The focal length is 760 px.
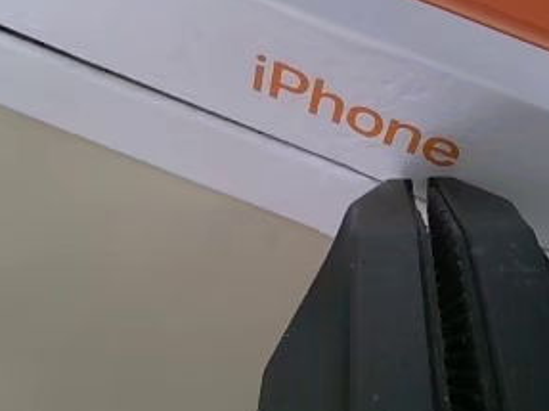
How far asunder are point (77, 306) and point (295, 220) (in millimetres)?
36

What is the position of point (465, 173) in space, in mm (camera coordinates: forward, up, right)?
(94, 4, 24)

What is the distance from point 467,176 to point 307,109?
0.072ft

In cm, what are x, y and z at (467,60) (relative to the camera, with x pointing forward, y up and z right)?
(8.1, 1.6, 2.1)

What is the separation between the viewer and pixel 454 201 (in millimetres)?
87

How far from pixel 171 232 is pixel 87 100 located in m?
0.025

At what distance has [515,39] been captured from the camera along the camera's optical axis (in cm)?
8.3

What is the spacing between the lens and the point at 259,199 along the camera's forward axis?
0.123 m

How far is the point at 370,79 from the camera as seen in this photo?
0.086 m

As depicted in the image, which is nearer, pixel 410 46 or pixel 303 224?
pixel 410 46

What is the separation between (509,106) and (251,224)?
56mm

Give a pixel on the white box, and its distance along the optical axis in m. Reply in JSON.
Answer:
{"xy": [6, 43], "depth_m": 0.111}

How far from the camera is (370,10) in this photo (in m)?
0.083

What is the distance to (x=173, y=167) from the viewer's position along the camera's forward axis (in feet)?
0.408

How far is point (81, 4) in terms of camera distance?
0.097m

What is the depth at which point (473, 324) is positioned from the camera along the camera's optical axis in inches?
2.64

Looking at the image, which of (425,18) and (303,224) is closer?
(425,18)
